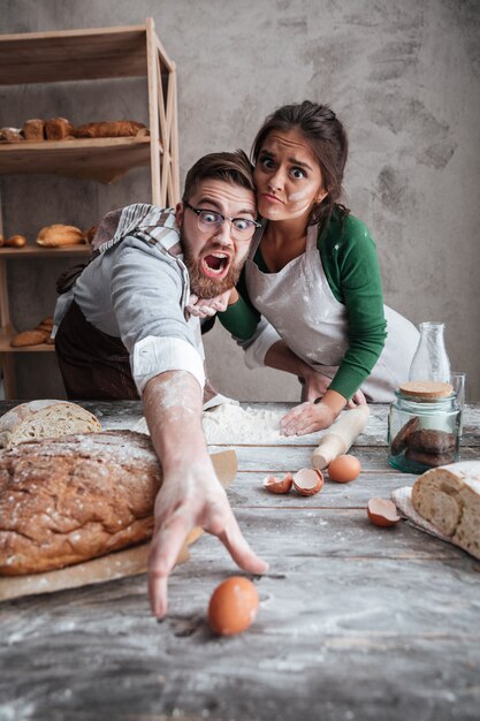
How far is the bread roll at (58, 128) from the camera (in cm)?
265.2
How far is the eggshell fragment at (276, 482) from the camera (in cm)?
99.3
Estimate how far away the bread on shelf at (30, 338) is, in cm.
285.5
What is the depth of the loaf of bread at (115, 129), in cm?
260.4
